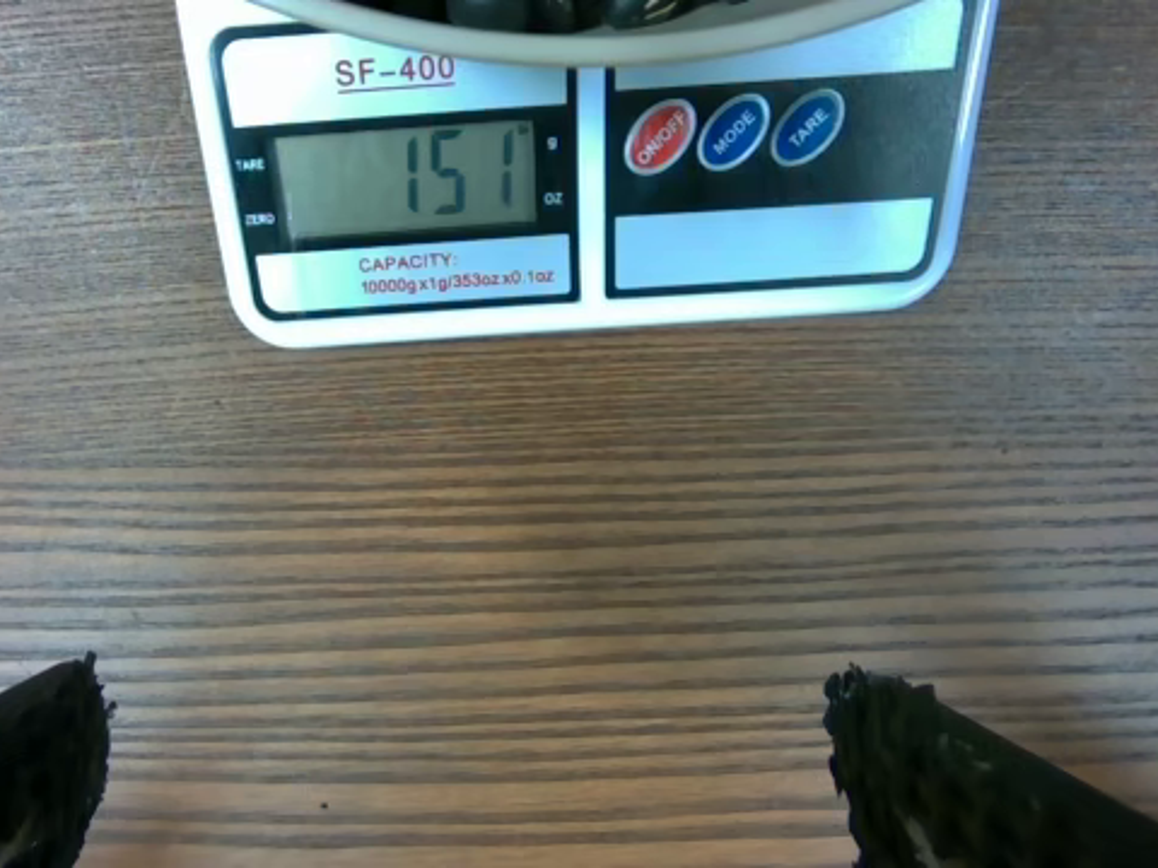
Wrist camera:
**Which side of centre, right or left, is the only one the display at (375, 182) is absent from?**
Right.

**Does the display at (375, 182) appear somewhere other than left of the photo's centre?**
No.

